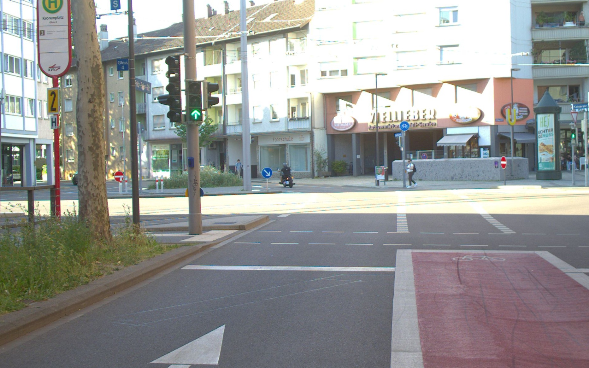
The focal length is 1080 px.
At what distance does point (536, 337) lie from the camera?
31.0 feet

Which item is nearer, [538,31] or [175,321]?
[175,321]

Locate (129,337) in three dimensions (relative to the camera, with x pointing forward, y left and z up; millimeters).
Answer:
(9383, 1432, -1322)

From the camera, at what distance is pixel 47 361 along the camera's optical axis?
26.8 feet

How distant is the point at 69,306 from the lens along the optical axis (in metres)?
10.7

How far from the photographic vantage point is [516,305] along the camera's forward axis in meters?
11.5

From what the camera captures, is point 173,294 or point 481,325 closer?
point 481,325

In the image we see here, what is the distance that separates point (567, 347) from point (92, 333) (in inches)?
162

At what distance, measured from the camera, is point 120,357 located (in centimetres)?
834

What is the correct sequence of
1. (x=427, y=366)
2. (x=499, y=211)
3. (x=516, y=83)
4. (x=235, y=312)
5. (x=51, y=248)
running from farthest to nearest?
(x=516, y=83) > (x=499, y=211) > (x=51, y=248) > (x=235, y=312) > (x=427, y=366)

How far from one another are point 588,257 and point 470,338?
8.22 metres

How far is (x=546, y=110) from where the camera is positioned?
65.5 meters

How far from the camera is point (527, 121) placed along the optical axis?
256 ft

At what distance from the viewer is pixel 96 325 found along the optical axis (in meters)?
10.1

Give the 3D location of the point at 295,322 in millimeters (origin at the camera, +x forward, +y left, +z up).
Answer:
(10194, -12, -1299)

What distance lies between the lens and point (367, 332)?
31.8ft

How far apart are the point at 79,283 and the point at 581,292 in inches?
227

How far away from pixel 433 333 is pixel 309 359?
1789 millimetres

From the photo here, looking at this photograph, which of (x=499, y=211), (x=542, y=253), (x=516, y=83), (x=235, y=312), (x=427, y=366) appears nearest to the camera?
(x=427, y=366)

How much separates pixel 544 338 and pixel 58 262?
574 centimetres

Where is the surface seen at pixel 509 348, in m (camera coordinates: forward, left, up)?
(8.83, -1.76, -1.34)

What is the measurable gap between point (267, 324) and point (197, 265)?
543 centimetres

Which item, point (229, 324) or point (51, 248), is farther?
point (51, 248)
